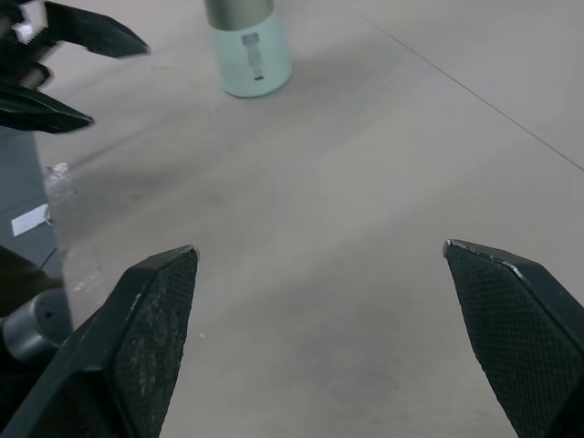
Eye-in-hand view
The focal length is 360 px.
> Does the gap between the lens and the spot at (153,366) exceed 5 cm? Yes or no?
Yes.
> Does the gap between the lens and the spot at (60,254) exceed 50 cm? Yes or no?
No.
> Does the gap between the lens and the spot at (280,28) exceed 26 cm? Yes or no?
Yes.
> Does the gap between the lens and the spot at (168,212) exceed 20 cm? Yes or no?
Yes.
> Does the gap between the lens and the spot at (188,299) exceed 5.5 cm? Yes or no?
Yes.
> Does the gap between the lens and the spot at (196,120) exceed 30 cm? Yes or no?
Yes.
